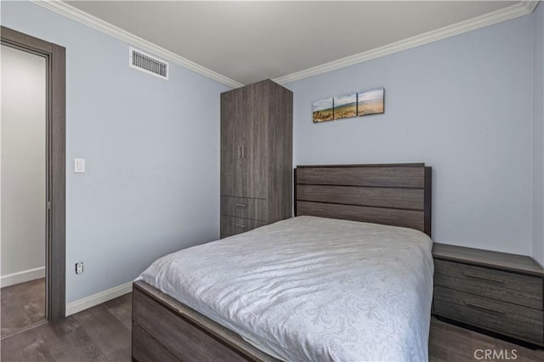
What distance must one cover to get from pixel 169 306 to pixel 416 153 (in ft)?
8.09

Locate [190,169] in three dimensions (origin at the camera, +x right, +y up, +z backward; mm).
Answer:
(-996, 141, -3018)

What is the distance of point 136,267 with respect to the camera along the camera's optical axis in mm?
2486

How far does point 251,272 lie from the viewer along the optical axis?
1.22m

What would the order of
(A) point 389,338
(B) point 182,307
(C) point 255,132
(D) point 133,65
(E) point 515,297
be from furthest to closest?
(C) point 255,132
(D) point 133,65
(E) point 515,297
(B) point 182,307
(A) point 389,338

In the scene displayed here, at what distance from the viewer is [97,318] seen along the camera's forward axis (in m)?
2.00

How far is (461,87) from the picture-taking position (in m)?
2.22

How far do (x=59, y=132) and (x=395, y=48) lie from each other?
3162 millimetres

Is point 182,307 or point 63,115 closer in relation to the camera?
point 182,307

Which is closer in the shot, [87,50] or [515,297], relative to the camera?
[515,297]

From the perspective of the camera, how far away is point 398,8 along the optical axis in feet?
6.48

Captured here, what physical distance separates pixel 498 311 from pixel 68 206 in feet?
11.0

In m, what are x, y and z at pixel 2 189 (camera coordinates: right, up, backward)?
(-2.81, -0.08, -2.56)

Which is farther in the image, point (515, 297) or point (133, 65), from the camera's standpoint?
point (133, 65)

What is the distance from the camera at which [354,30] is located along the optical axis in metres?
2.26

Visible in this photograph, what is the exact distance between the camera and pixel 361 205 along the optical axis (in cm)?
258

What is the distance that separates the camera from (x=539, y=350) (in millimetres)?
1622

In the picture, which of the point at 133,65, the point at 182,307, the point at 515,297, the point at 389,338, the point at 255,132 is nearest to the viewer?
the point at 389,338

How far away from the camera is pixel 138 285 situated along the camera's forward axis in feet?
4.73

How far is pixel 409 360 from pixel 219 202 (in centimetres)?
289

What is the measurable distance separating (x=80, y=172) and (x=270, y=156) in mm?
1842

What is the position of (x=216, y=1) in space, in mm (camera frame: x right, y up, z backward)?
(-429, 1385, -1894)

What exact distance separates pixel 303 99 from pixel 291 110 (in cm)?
20
